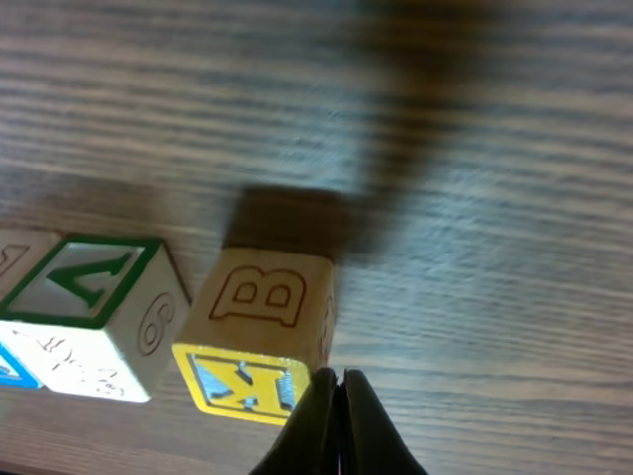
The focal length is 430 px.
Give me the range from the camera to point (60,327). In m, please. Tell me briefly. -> Along the camera's viewing axis, point (60,327) is 0.096 metres out.
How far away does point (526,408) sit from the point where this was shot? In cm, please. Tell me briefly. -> The estimated depth of point (526,408) from the camera is 13.5 centimetres.
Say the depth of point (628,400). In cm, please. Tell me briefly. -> From where the picture was taken, point (628,400) is about 12.3 centimetres away.
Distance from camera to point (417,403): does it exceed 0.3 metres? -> no
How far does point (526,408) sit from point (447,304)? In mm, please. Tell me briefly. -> The real-world distance between point (447,304) and point (526,408) is approximately 57 millimetres.
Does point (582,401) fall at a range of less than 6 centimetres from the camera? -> no
